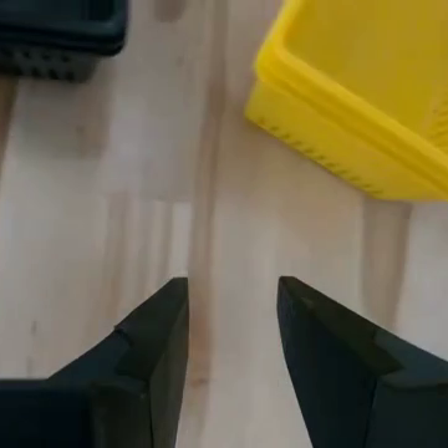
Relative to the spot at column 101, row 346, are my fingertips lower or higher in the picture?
higher
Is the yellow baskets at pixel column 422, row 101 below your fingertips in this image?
no
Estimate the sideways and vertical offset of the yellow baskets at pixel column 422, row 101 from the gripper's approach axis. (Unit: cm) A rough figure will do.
12 cm right and 4 cm up
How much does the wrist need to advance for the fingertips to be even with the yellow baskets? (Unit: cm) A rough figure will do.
16 cm
